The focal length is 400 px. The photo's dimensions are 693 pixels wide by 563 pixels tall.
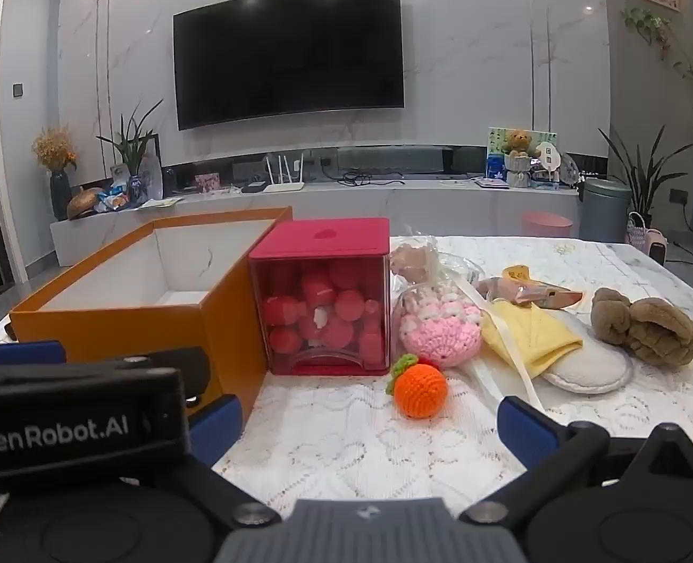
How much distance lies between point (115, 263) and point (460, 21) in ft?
6.47

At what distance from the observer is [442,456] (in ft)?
0.83

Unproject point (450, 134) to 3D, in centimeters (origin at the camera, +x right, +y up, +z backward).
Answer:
(52.2, 76.1, -190.6)

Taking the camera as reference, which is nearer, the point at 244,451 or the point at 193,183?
the point at 244,451

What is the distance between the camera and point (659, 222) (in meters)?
1.94

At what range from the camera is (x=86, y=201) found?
1.96 meters

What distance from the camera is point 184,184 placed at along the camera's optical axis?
2.13 metres

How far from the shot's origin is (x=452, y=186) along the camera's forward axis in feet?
5.94

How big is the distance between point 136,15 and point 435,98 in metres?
1.82

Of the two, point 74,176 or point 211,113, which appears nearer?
point 211,113

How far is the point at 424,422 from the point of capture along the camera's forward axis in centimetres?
28.6

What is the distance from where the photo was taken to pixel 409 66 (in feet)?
5.84

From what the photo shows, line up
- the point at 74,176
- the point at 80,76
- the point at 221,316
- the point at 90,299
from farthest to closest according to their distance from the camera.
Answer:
the point at 74,176, the point at 80,76, the point at 90,299, the point at 221,316

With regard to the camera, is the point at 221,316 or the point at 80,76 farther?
the point at 80,76

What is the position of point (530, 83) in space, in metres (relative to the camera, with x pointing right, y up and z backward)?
(0.936, 1.051, -1.745)

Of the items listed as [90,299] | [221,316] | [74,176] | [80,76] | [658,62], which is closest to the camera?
[221,316]

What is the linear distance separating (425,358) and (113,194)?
2.30 meters

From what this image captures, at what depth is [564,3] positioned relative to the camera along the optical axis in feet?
5.00

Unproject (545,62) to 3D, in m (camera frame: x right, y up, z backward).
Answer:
(1.015, 1.172, -1.684)

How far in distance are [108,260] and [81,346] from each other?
193 millimetres

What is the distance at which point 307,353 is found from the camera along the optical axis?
0.36m

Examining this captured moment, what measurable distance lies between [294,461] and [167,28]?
2377mm

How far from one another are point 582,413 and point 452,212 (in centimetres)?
164.0
